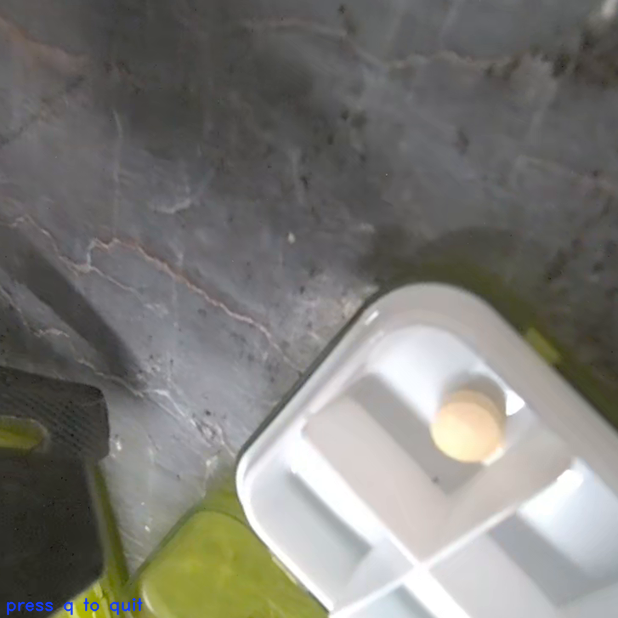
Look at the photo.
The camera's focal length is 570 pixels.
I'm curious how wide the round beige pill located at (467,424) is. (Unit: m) 0.012 m.
